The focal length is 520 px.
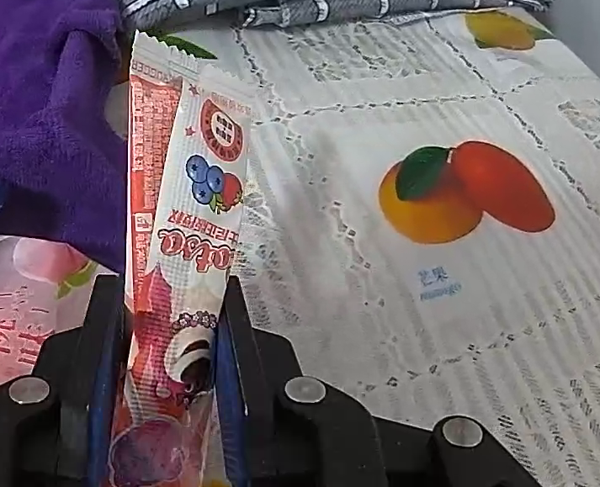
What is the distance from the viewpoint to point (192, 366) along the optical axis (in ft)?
0.326

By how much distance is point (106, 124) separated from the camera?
0.614 ft

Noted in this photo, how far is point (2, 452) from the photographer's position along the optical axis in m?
0.058

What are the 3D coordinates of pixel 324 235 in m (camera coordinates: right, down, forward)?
(0.008, -0.003, 0.178)

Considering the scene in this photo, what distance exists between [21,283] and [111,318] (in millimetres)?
46

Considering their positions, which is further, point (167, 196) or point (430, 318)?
point (430, 318)

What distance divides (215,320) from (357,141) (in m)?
0.129

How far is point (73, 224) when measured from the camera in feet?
0.492

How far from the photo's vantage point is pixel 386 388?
0.147m

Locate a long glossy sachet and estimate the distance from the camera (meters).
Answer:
[174, 261], 0.099 meters

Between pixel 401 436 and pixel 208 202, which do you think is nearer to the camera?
pixel 401 436

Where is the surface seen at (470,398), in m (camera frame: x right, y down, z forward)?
(0.053, 0.047, 0.148)

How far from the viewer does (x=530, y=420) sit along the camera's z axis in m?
0.144

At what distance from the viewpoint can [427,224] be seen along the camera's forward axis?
187mm

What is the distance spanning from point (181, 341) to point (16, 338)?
44 mm

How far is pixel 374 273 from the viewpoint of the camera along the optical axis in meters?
0.171

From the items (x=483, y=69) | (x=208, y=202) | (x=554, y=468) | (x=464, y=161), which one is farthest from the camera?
(x=483, y=69)

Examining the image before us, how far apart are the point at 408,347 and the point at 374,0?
0.203 metres
